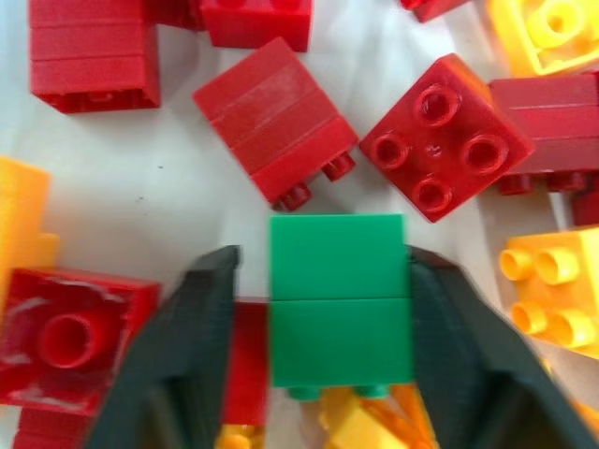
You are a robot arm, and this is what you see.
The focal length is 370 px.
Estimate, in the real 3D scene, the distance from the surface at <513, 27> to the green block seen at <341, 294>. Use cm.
10.0
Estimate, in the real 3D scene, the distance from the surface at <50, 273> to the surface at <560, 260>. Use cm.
13.0
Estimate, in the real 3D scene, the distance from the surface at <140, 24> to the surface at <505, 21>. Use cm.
11.2
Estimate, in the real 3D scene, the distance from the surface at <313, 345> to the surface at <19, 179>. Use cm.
8.8
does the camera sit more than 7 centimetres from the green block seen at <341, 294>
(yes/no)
Yes.
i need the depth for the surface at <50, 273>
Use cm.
9.0
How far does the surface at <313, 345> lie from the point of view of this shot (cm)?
9.2
